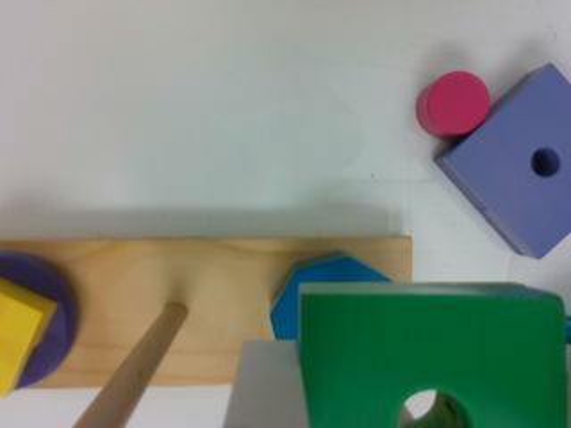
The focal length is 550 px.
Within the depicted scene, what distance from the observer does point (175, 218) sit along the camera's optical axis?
0.33 meters

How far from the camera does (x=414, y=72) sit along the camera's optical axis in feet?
1.07

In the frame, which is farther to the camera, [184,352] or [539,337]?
[184,352]

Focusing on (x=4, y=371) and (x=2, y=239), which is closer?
(x=4, y=371)

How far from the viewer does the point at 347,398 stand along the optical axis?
108mm

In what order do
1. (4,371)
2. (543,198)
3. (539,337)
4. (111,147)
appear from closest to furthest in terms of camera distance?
(539,337) → (4,371) → (543,198) → (111,147)

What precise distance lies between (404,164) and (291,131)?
71mm

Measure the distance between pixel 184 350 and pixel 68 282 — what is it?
0.249 feet

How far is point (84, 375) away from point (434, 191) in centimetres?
23.1

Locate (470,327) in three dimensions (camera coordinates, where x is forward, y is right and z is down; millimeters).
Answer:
(109, 36, 23)

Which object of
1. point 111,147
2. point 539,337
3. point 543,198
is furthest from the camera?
point 111,147

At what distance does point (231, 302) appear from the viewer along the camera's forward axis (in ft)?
1.03

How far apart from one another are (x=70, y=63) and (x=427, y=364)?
28.8 centimetres

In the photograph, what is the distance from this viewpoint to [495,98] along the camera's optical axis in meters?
0.33

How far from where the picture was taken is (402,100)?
1.075 feet

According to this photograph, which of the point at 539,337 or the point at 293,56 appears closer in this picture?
the point at 539,337

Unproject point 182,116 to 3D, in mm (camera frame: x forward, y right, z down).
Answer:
(325, -62, -57)

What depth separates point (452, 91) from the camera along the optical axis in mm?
304

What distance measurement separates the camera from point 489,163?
30.4 cm

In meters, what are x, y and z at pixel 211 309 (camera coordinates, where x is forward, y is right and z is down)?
(0.315, -0.043, 0.056)

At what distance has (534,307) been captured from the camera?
10.9 centimetres

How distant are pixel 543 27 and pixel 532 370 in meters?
0.28

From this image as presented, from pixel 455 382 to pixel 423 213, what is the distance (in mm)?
232
